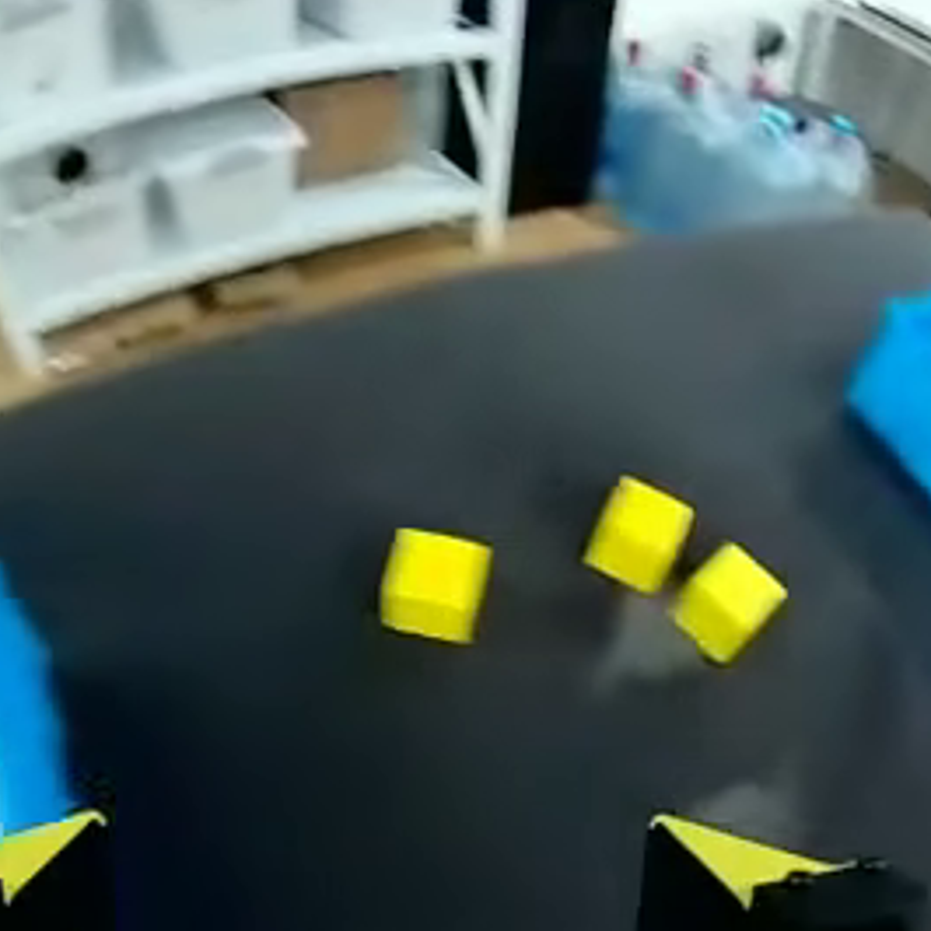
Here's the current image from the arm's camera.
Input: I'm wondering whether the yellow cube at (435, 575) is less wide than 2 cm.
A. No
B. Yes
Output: A. No
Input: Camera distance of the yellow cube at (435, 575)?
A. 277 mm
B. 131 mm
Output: A. 277 mm
